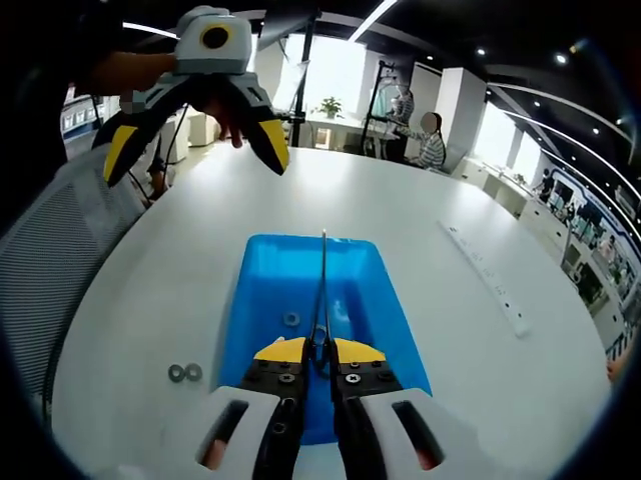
1. What distance separates the white power strip located at (486, 275) from the blue tray located at (268, 281) (mm)? Roughly is fine.
340 millimetres
2. What's the camera's distance to the spot at pixel (226, 381) (mm)? Roughly is fine.
91 millimetres
3. What's farther from the viewpoint: the blue tray located at (268, 281) or the white power strip located at (486, 275)?
the white power strip
4. Tell me how far into the scene the spot at pixel (362, 87) sits, measured from the camera. Give it in mm. Roughly is fine.
3078 millimetres
5. Please report the distance between the lens and the spot at pixel (172, 182). Give it in mm. Roughly is fine.
880 millimetres
6. Of the spot at pixel (480, 124) and the spot at pixel (467, 360), which lies nearer to the camera?
the spot at pixel (467, 360)
